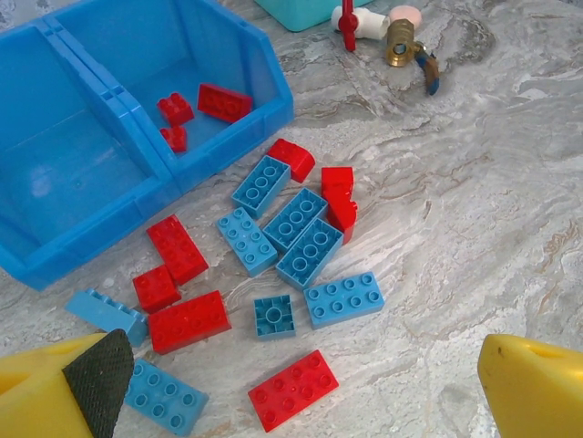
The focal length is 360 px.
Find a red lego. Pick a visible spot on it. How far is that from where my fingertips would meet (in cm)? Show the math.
Where the fingertips would meet: pixel (300, 354), depth: about 9.3 cm
Red lego: pixel (294, 390), depth: about 27.0 cm
Ahead = object depth - fingertip depth = 27.0 - 9.3 = 17.7 cm
Right of the fingertips: about -0.2 cm
Down from the fingertips: about 9.4 cm
Total distance = sqrt(ahead^2 + right^2 + down^2) = sqrt(17.7^2 + (-0.2)^2 + 9.4^2) = 20.0 cm
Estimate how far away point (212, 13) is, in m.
0.38
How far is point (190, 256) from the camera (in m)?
0.33
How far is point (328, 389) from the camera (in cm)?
27.1
